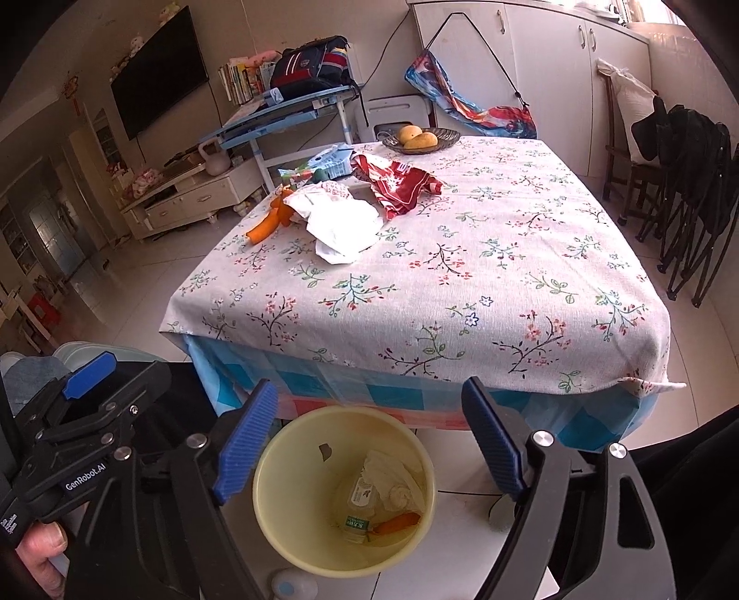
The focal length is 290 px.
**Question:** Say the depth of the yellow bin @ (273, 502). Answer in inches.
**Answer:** It's roughly 11.4 inches from the lens.

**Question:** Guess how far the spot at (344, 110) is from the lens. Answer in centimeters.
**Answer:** Around 119.3 centimeters.

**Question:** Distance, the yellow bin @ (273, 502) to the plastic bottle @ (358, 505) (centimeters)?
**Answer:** Somewhere around 17.6 centimeters.

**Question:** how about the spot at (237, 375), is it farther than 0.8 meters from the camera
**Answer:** No.

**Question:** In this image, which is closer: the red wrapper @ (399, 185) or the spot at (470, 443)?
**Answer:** The closer one is the red wrapper @ (399, 185).

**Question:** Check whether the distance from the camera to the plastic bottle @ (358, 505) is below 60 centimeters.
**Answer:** Yes.

